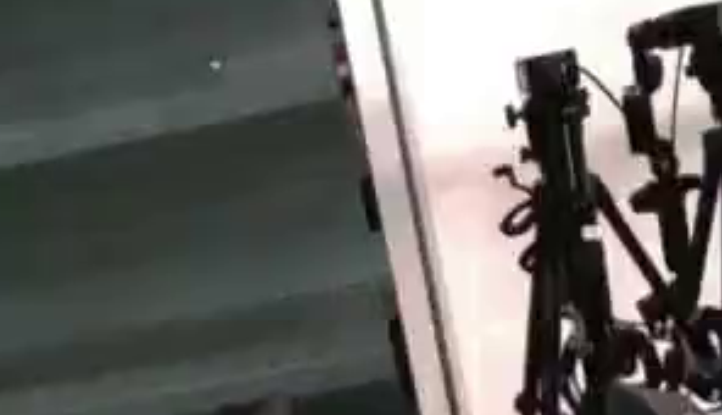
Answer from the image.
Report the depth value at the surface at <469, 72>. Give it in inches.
59.2 in
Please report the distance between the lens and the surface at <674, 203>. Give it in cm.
108.5 cm
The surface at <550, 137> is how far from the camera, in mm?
1107 mm
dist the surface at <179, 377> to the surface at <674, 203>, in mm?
725 mm
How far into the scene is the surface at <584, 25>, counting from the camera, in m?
1.515 m
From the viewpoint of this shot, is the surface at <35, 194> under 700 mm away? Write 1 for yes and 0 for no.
0
